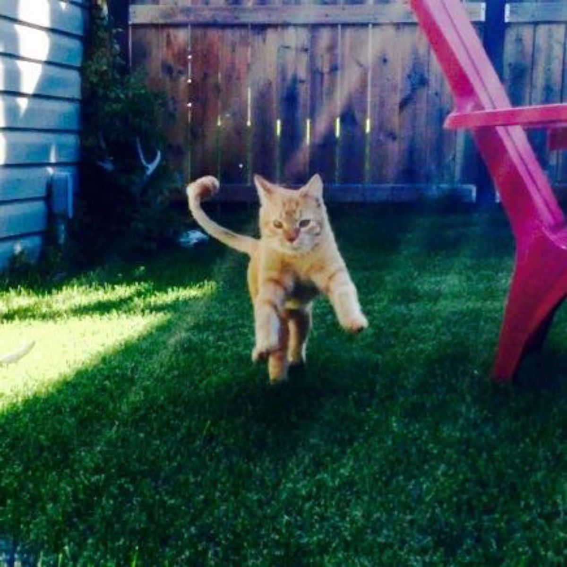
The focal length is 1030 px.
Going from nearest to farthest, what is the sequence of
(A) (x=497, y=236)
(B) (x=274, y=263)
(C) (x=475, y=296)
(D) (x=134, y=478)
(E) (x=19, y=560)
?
(E) (x=19, y=560) → (D) (x=134, y=478) → (B) (x=274, y=263) → (C) (x=475, y=296) → (A) (x=497, y=236)

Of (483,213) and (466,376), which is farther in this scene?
(483,213)

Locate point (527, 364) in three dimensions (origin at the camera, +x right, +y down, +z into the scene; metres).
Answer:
(0.71, 0.23, 2.98)

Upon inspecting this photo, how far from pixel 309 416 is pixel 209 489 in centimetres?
51

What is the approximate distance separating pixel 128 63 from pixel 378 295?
2.91 metres

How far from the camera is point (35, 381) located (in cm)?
285

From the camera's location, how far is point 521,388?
2684 millimetres

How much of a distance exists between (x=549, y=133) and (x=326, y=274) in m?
1.11

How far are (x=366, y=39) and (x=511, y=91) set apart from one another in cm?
93

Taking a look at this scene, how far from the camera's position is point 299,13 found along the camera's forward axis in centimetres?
617

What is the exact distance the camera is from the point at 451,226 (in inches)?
227

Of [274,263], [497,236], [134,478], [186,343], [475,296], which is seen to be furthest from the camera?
[497,236]

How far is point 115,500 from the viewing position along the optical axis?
6.52 ft

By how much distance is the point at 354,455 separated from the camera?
7.28 feet

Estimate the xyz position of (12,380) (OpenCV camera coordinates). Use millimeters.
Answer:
(-755, 271, 2869)

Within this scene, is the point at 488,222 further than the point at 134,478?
Yes

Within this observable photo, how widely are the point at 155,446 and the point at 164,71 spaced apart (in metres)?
4.37

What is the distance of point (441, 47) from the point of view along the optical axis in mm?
2865

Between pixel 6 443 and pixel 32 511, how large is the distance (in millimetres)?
412

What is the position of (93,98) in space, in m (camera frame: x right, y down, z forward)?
(-1.03, -1.00, 5.56)

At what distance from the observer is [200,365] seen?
9.83 ft

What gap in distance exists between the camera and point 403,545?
5.85ft

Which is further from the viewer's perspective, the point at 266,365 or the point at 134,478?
the point at 266,365
